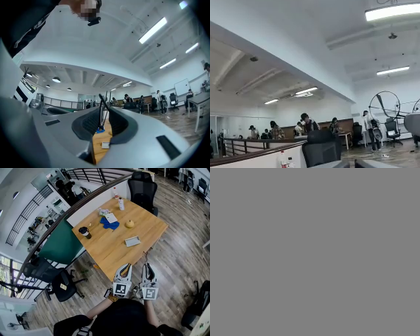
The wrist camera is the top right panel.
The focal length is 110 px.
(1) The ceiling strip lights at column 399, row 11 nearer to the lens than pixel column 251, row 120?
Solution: yes
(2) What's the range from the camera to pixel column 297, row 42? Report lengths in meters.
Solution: roughly 2.046 meters
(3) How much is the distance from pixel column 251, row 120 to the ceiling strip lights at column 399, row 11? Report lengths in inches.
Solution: roughly 234.9 inches
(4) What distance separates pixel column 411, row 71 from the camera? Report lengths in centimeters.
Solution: roughly 357.6 centimeters
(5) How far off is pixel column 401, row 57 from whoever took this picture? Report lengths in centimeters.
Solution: roughly 329.6 centimeters
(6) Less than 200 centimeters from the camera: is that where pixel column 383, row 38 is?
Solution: no
